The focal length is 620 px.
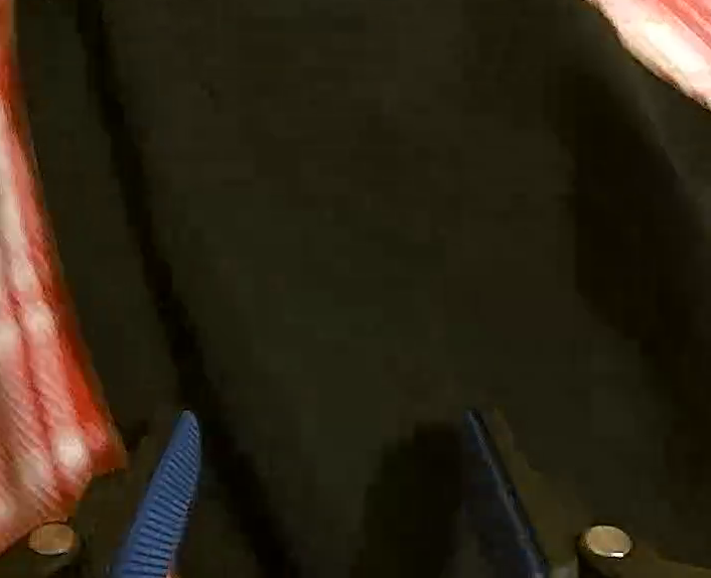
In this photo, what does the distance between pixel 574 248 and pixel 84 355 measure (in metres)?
0.116

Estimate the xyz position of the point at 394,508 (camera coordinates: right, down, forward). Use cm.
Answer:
(0.7, 4.0, 10.7)

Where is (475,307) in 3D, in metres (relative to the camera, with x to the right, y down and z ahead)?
(0.026, 0.004, 0.132)

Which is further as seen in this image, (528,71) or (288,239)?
(528,71)

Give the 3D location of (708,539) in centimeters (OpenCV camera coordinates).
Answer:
(7.7, 5.5, 11.1)

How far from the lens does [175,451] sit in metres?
0.098

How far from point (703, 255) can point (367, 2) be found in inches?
4.69

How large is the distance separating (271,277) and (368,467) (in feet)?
0.144

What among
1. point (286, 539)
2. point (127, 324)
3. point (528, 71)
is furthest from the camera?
point (528, 71)

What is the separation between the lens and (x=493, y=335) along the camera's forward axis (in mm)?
129

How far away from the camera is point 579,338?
0.131 metres

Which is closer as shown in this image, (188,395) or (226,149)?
(188,395)

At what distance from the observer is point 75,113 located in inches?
5.98

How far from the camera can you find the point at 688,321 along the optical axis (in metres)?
0.132

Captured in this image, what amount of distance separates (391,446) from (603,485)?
0.149 ft

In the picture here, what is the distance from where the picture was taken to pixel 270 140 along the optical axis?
0.147m

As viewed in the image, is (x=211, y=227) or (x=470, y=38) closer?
(x=211, y=227)

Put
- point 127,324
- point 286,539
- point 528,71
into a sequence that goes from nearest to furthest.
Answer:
point 286,539 < point 127,324 < point 528,71

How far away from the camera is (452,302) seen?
13.2 cm

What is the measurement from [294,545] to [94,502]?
0.121 feet

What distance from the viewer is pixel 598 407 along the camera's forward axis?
0.405 ft

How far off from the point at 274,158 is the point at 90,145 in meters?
0.049

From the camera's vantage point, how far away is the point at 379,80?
161mm
